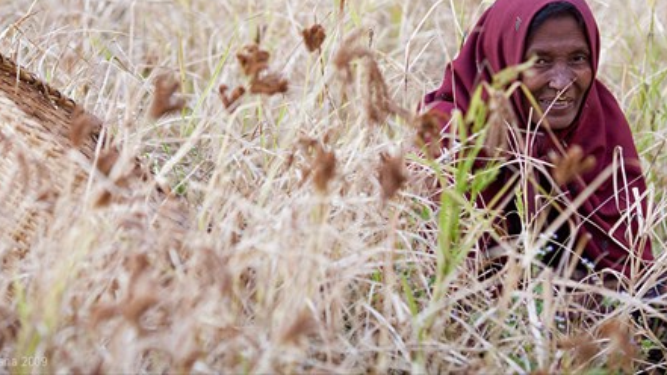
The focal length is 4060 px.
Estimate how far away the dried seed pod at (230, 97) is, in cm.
624.3
